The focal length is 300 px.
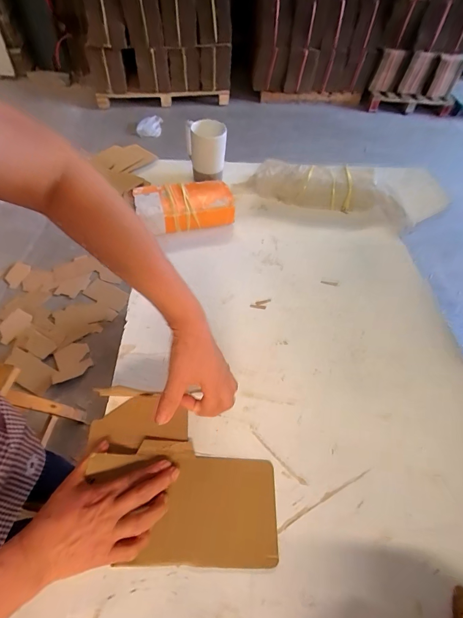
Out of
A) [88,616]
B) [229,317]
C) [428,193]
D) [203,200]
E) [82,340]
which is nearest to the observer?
[88,616]

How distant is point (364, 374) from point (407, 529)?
21.1 centimetres

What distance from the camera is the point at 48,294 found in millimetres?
1547

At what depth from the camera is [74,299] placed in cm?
155.1

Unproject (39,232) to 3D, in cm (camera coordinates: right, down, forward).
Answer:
(-117.8, -47.2, 185.8)

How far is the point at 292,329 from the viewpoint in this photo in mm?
560

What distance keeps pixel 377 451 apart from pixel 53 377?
1.269m

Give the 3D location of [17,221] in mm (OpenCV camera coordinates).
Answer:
(-1316, -538, 1861)

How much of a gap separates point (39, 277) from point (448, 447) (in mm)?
1831

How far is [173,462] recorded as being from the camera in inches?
16.18

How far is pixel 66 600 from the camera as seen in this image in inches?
12.96

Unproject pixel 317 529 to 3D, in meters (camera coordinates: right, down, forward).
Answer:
(0.110, 0.281, 0.385)

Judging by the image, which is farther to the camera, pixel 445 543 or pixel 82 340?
pixel 82 340

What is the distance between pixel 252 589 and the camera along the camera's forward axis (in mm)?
346

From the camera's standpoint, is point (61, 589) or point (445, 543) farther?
point (445, 543)

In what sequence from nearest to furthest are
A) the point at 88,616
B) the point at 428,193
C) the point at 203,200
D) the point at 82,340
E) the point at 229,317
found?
the point at 88,616, the point at 229,317, the point at 203,200, the point at 428,193, the point at 82,340

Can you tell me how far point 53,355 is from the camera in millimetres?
1345

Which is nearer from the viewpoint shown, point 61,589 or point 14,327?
point 61,589

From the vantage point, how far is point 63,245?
1828 millimetres

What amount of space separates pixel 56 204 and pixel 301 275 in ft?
1.519

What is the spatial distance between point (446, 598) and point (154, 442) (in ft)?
1.285

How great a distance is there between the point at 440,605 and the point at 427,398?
0.251 meters

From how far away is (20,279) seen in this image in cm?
159.0
